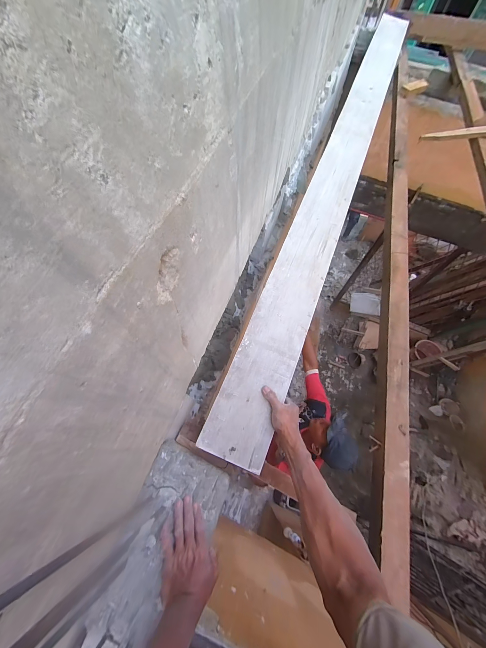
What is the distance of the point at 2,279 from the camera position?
130 mm

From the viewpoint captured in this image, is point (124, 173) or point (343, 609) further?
point (343, 609)

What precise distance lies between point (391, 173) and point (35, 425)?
1465 millimetres

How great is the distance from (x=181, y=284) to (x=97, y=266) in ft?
0.482

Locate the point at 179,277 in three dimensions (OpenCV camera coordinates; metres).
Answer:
(-0.079, -0.058, 0.313)

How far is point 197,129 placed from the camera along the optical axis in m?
0.245

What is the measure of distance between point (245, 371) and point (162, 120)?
488 millimetres

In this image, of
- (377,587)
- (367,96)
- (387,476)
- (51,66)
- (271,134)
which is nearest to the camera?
(51,66)

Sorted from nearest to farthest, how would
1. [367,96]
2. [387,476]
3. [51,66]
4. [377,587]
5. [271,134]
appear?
[51,66], [377,587], [271,134], [387,476], [367,96]

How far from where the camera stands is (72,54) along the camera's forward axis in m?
0.132

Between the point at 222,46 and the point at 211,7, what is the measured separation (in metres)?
0.029

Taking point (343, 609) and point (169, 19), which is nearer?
point (169, 19)

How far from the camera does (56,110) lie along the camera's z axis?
13.2 cm

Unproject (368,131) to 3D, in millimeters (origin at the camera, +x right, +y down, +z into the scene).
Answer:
(500, -770, 1000)

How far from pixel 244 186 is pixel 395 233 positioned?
2.514ft

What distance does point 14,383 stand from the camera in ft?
0.488

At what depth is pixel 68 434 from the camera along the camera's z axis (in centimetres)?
21.0

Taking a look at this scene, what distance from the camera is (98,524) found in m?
0.325

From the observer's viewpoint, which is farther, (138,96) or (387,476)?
(387,476)

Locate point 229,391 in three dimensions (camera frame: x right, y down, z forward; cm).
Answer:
(-3.2, 15.5, 57.7)

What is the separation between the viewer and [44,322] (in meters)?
0.156

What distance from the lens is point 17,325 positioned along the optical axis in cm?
14.2

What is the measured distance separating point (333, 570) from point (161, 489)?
339 millimetres
